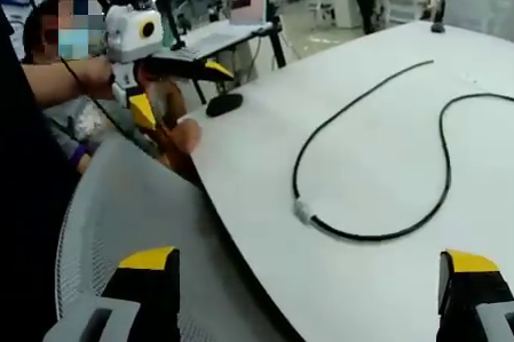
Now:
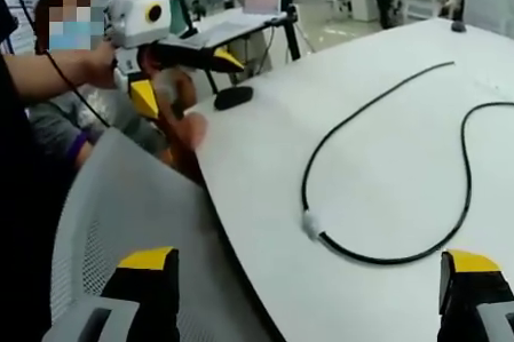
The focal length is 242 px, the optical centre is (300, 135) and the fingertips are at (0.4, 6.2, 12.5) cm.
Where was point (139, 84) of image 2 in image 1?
[136, 98]
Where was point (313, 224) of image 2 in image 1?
[304, 209]
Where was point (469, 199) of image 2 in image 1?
[449, 181]
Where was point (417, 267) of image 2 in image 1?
[403, 242]
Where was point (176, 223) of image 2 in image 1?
[176, 223]
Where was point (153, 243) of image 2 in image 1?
[154, 243]
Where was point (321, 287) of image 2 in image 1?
[314, 266]
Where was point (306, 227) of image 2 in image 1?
[297, 212]
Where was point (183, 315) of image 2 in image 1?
[184, 314]
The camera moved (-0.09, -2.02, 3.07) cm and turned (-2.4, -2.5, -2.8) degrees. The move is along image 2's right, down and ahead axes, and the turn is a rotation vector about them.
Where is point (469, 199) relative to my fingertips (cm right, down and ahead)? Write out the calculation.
In image 1: (449, 181)
Lens distortion: too large to triangulate
Depth ≈ 23.9 cm
Right of the camera ≈ 21.0 cm
Down from the camera ≈ 7.9 cm
Offset = (right, down, depth) - fingertips = (21.0, 7.9, 23.9) - (0.4, 6.2, 12.5) = (20.6, 1.7, 11.4) cm
Between the fingers? no
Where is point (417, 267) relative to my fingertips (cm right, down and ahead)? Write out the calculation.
In image 1: (403, 242)
Lens distortion: too large to triangulate
Depth ≈ 20.1 cm
Right of the camera ≈ 12.0 cm
Down from the camera ≈ 13.5 cm
Offset = (right, down, depth) - fingertips = (12.0, 13.5, 20.1) - (0.4, 6.2, 12.5) = (11.6, 7.3, 7.6) cm
Between the fingers? no
